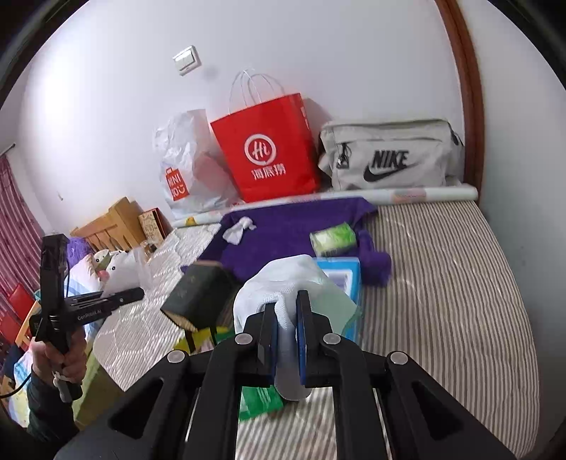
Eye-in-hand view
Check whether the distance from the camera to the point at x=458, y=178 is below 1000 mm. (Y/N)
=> Y
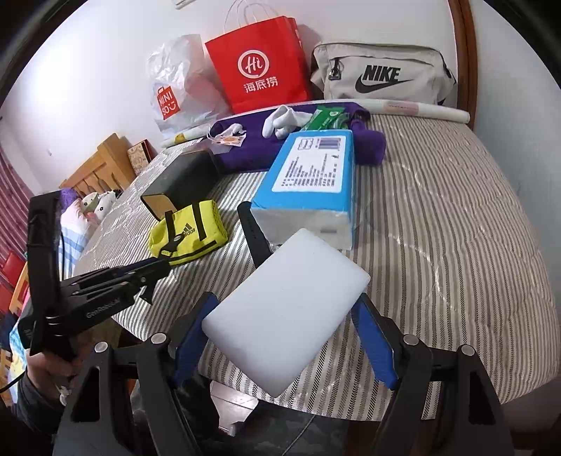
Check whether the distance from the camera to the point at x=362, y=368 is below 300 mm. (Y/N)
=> Y
